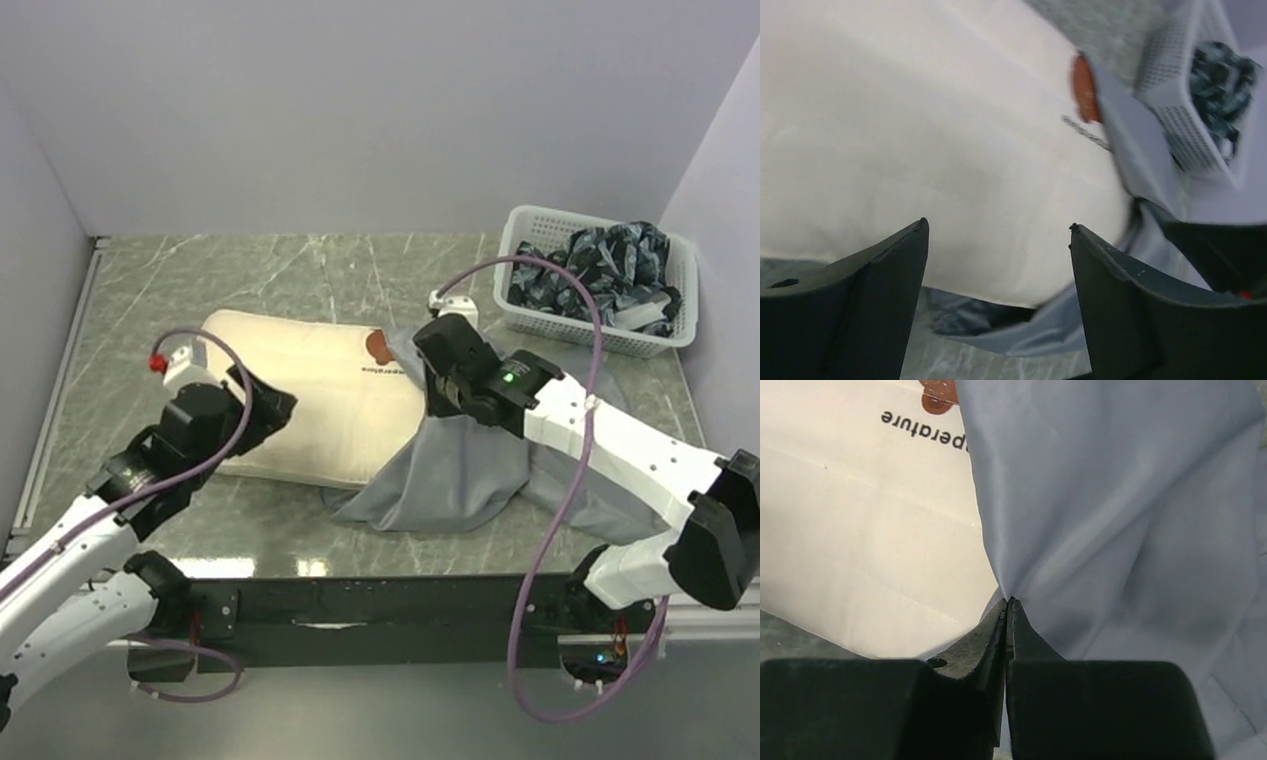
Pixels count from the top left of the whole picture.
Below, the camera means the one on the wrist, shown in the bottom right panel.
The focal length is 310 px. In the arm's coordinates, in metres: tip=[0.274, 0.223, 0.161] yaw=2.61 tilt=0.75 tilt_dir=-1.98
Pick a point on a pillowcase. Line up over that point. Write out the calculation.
Pillowcase: pixel (1116, 499)
Going straight down, the gripper lands at: (1016, 594)
Gap right in the image ≈ 0.058 m
Gap up in the image ≈ 0.056 m
Image right, in the arm's axes = (cos(yaw), sin(yaw)) = (cos(2.61), sin(2.61)) = (-0.862, 0.507)
Image up, in the arm's axes = (-sin(yaw), cos(yaw)) = (-0.507, -0.862)
Move = gap right × image right + gap up × image up = 0.058 × (-0.862, 0.507) + 0.056 × (-0.507, -0.862) = (-0.078, -0.019) m
Target = tip + move = (0.274, 0.223) + (-0.078, -0.019) = (0.196, 0.204) m
Distance to move = √((-0.078)² + (-0.019)²) = 0.080 m
Lined up already (within 0.02 m)? 0.080 ≥ 0.02, so no
